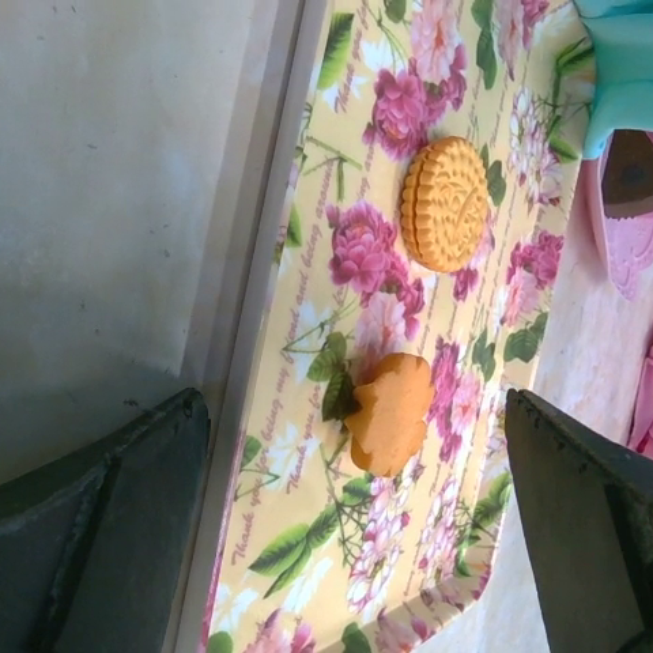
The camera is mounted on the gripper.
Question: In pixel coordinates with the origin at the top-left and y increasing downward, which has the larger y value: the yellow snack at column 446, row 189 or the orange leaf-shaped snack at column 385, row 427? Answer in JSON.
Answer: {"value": "the orange leaf-shaped snack"}

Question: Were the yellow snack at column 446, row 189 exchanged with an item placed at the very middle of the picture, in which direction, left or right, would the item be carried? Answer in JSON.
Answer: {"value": "right"}

